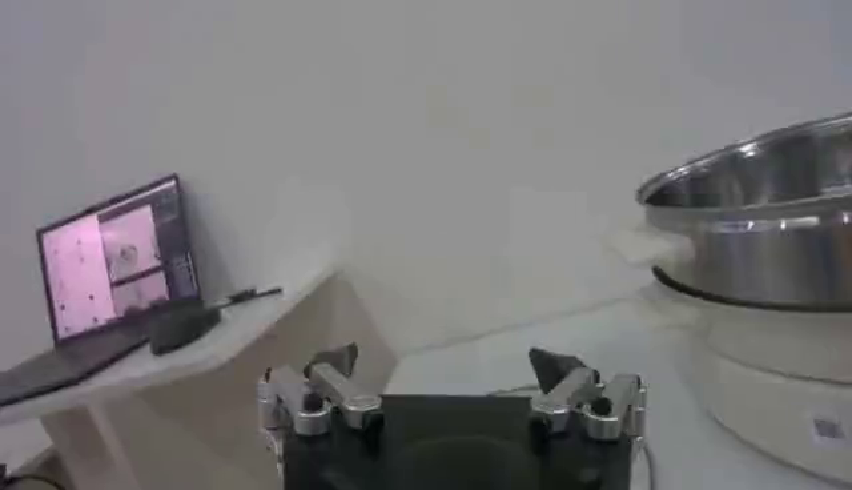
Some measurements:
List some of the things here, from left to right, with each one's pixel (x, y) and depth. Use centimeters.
black laptop: [112, 269], 83.6 cm
silver metal steamer pot: [767, 219], 27.5 cm
white electric cooker base: [780, 381], 31.7 cm

